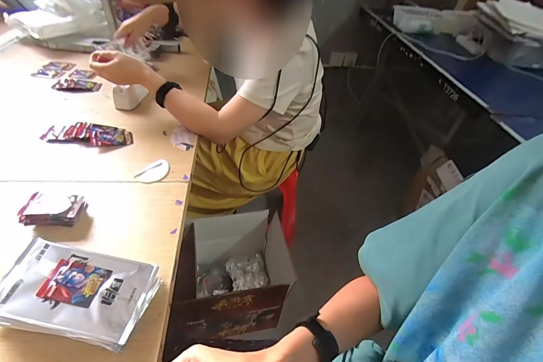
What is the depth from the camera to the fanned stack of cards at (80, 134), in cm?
67.3
